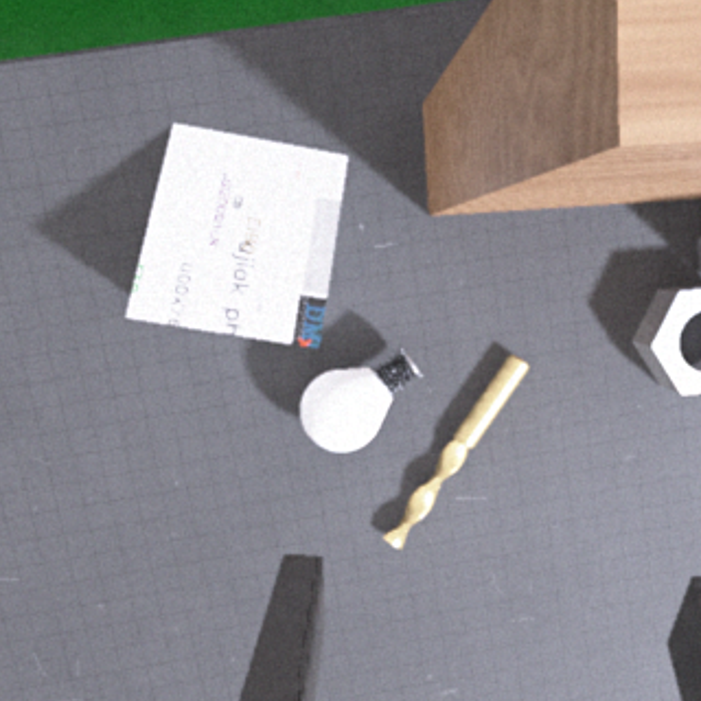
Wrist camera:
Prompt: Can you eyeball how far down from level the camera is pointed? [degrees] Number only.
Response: 83

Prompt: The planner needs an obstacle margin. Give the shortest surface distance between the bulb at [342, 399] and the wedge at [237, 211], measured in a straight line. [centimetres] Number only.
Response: 1.2

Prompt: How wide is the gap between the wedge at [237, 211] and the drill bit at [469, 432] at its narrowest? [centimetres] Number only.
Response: 6.5

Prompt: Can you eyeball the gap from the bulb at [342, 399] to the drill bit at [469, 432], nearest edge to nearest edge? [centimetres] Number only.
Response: 2.7

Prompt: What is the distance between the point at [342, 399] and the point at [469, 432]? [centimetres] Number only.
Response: 5.6

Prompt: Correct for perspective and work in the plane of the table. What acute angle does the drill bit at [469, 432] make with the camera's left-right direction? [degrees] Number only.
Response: 56

